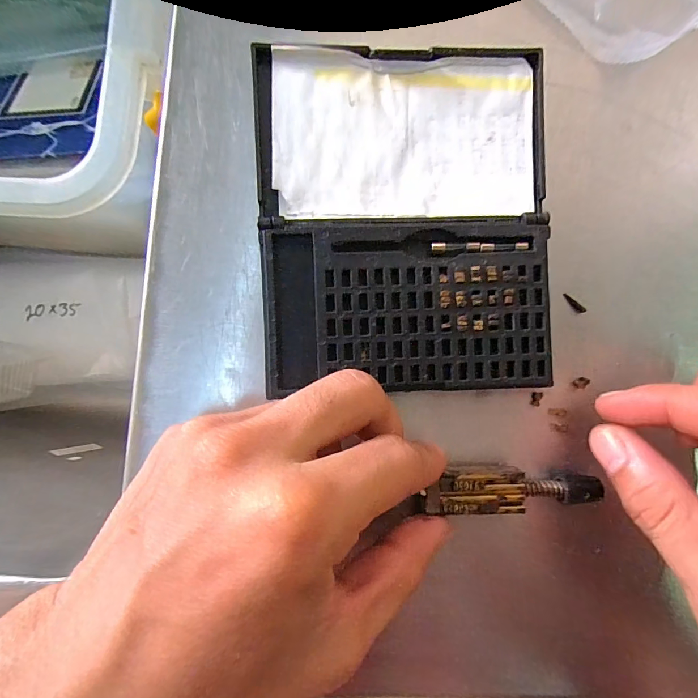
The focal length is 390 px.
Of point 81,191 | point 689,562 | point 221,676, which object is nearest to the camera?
point 221,676

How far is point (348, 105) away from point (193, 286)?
9.5 centimetres

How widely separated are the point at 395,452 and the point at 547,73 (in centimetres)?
17.3

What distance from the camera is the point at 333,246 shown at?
149 mm

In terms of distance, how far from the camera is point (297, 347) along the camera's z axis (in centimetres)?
14.9

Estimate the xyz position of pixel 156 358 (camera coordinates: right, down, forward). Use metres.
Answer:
(-0.076, 0.004, 0.153)

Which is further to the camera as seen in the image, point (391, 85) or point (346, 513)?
point (391, 85)

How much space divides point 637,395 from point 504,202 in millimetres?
89

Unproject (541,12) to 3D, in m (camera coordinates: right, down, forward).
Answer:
(0.082, -0.143, 0.165)

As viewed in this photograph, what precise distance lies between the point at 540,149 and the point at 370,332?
10.2cm

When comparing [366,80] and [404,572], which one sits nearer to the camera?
[404,572]

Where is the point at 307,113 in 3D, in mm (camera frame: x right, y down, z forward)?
(-16, -93, 153)

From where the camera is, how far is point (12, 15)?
0.42 m

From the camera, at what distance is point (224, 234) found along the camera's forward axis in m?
0.16

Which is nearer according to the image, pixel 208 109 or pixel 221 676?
pixel 221 676

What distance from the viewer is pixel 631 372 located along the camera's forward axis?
0.17m

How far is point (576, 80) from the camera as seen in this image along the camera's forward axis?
166mm

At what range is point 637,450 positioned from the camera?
0.14 m

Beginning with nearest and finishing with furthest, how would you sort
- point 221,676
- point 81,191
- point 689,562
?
1. point 221,676
2. point 689,562
3. point 81,191

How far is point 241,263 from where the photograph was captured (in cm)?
16.5

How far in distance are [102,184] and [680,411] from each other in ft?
0.97

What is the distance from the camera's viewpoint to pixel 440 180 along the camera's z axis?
16.0 centimetres

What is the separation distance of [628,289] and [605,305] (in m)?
0.01
